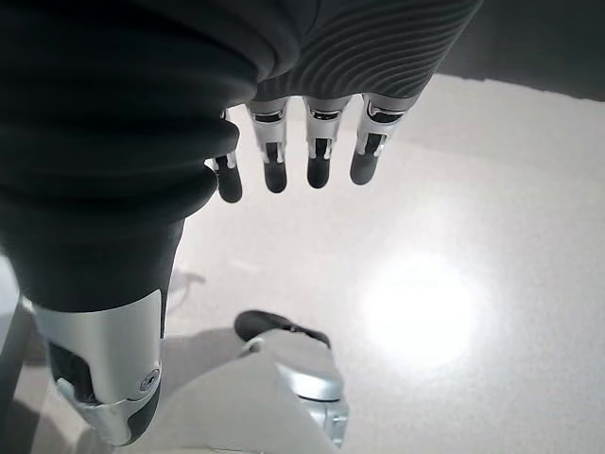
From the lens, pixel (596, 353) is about 550 mm away.
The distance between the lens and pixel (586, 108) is 631 mm.
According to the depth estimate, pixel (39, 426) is 556 mm from the camera.
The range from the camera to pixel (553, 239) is 589 mm.
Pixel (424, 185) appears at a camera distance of 612 mm.
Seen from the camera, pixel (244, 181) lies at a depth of 632 mm.
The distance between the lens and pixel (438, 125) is 634 mm.
